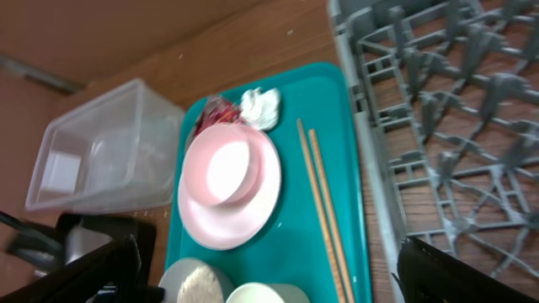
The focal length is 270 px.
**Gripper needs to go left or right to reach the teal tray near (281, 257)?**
It's right for the teal tray near (281, 257).

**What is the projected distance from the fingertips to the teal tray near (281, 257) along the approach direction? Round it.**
19 cm in the pointing direction.

